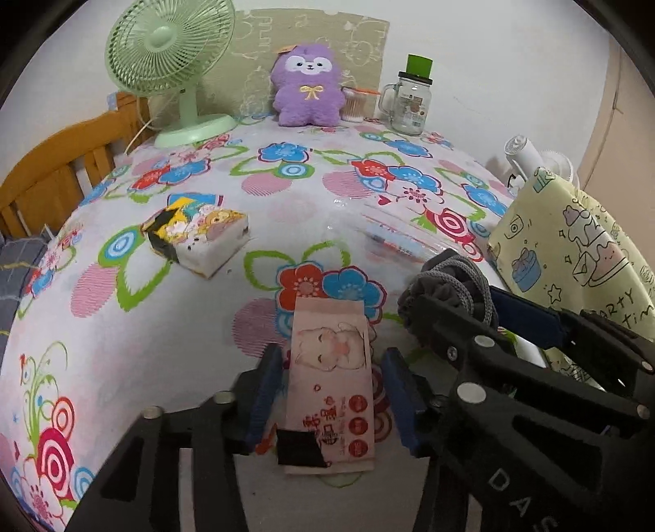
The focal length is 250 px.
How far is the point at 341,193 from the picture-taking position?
0.238 metres

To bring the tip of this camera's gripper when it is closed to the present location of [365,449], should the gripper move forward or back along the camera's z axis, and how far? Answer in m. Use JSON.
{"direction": "back", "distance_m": 0.034}

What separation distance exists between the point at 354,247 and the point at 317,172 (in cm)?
13.2

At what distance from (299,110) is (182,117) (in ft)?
0.744

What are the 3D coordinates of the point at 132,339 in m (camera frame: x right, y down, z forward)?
(-0.122, 0.033, 0.118)

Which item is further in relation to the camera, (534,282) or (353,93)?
(353,93)

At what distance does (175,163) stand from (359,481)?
0.401 meters

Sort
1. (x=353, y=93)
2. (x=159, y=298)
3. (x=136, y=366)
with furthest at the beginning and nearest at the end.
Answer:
1. (x=353, y=93)
2. (x=159, y=298)
3. (x=136, y=366)

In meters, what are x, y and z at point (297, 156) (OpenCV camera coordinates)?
(-0.042, -0.170, 0.296)

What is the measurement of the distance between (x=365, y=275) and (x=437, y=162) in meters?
0.304

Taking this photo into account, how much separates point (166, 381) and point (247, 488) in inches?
2.73

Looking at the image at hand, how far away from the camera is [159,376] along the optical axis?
0.355 feet

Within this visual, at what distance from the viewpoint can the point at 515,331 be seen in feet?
0.349

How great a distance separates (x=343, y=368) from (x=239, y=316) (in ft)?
0.219

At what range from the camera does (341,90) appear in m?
0.399

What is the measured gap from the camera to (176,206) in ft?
0.552

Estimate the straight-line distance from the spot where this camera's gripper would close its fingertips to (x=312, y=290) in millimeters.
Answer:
43

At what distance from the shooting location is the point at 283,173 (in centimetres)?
25.7

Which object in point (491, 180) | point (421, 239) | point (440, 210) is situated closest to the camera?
point (421, 239)

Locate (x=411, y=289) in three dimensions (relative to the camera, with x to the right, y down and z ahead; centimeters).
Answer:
(4.1, 0.2, 12.4)

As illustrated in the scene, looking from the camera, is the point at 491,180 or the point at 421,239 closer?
the point at 421,239

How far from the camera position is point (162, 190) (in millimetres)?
228

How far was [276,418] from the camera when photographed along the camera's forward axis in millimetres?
106

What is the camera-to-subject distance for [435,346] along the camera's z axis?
0.287ft

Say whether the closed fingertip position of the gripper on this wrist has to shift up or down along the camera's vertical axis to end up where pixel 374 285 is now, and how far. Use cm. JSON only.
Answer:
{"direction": "up", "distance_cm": 3.5}

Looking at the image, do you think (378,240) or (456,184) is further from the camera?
(456,184)

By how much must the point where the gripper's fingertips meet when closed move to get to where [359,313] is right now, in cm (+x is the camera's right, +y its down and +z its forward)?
(1.7, -1.9, 1.0)
